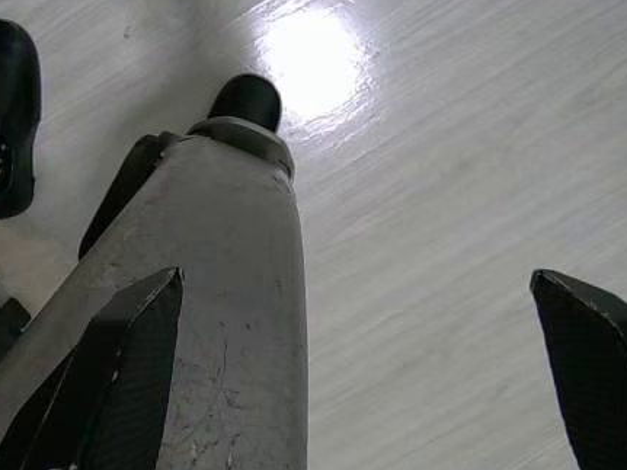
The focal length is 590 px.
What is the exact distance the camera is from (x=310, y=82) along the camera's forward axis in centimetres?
57.5

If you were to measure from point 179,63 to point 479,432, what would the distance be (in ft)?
1.811

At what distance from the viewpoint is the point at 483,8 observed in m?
0.571

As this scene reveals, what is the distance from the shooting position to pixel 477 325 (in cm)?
68.2

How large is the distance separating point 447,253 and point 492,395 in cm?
19.5

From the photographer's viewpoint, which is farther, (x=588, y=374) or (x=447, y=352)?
(x=447, y=352)

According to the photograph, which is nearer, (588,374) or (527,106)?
(588,374)

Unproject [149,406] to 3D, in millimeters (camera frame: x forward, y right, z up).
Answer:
(91, -25, -26)

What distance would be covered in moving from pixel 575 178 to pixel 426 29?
0.753 feet

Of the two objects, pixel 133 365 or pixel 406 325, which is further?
pixel 406 325

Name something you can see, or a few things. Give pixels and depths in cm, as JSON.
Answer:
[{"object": "floor", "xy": [499, 86], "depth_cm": 59.7}]

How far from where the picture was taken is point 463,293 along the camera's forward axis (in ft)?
2.188

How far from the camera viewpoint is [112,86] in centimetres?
56.1

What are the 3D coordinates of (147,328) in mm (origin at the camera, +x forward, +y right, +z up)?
(93, -26, -15)

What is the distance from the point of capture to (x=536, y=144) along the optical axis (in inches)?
24.39

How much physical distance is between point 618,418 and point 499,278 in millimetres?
603

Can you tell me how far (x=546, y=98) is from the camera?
0.604 meters

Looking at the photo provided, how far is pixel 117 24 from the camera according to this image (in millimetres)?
539
